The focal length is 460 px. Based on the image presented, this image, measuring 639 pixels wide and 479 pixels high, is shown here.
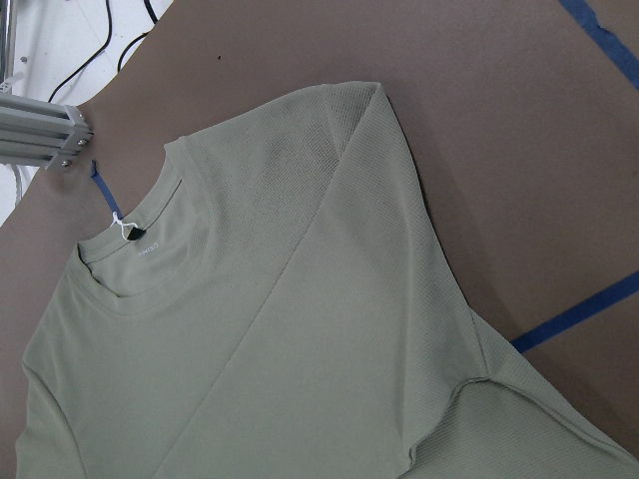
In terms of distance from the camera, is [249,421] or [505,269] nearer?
[505,269]

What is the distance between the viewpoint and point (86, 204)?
1.600 ft

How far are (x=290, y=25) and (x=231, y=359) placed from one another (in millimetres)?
285

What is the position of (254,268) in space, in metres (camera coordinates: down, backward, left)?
(0.026, -0.392, 0.057)

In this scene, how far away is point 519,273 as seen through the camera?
29.8cm

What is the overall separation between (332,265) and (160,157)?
0.205 m

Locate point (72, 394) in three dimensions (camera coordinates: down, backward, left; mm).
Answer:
(174, -511, 275)

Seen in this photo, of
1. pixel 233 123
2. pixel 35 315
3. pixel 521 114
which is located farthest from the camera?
pixel 35 315

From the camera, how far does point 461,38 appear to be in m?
0.308

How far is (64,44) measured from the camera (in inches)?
25.85

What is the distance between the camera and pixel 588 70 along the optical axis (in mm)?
276

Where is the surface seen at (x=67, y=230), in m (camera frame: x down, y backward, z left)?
(-0.009, -0.504, 0.277)

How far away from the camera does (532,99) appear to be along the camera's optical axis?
0.952ft

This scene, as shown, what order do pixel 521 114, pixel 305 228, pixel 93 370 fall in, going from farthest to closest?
pixel 93 370 > pixel 305 228 > pixel 521 114

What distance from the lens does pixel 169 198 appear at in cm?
43.4

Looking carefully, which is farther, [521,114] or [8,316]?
[8,316]

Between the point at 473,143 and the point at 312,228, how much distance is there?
0.135m

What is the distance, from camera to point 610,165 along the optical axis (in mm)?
272

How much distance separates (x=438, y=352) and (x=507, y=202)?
108 mm

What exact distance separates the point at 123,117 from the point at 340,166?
24.6cm

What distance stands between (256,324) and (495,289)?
0.642ft

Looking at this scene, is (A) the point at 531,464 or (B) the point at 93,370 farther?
(B) the point at 93,370

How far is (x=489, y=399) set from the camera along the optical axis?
1.008ft
